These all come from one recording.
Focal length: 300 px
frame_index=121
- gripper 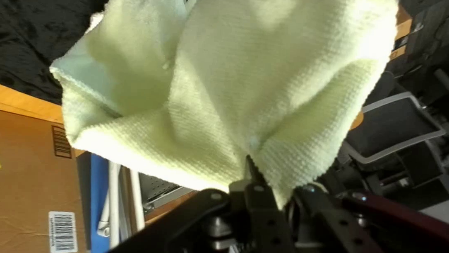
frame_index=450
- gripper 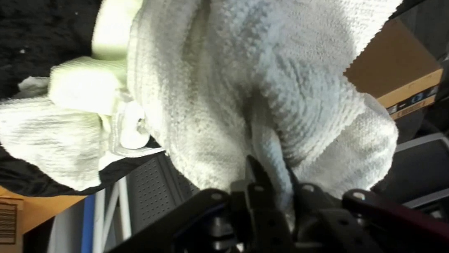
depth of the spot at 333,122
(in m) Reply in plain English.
Somewhere near 0.15m.
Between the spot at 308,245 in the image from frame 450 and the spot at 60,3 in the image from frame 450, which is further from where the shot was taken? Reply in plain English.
The spot at 60,3 in the image from frame 450 sits farther back.
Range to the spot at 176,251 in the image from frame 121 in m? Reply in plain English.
It's 0.10m away.
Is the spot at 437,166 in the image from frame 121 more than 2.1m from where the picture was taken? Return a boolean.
True
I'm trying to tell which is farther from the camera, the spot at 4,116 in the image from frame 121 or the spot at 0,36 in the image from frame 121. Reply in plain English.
The spot at 4,116 in the image from frame 121.
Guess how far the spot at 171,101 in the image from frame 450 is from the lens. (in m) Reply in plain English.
About 0.17m from the camera.
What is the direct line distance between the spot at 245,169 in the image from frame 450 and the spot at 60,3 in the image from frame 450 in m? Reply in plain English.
My estimate is 0.24m.
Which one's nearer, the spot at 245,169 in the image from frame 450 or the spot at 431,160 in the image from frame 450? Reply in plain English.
The spot at 245,169 in the image from frame 450 is the nearer one.
